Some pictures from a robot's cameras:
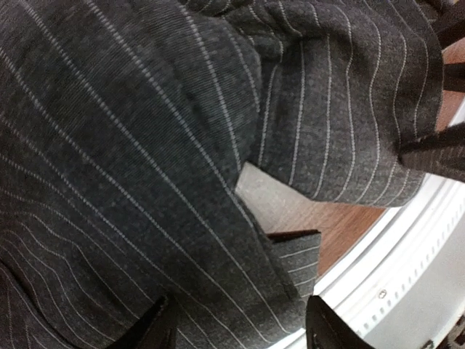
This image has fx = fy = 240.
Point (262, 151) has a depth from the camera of 3 inches.
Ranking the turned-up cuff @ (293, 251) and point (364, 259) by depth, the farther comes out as point (364, 259).
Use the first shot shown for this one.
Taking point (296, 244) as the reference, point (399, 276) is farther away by 2 inches.
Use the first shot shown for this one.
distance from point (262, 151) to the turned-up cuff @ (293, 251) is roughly 3 inches
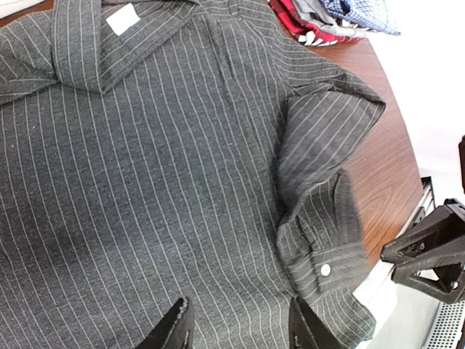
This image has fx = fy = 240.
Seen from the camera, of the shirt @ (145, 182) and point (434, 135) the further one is point (434, 135).
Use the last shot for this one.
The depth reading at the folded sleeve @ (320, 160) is 9 inches.
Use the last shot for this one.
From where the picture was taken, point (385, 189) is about 15 inches away.
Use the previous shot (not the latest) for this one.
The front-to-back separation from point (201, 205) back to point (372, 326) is 5 inches.
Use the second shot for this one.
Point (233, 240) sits 9 inches from the camera.
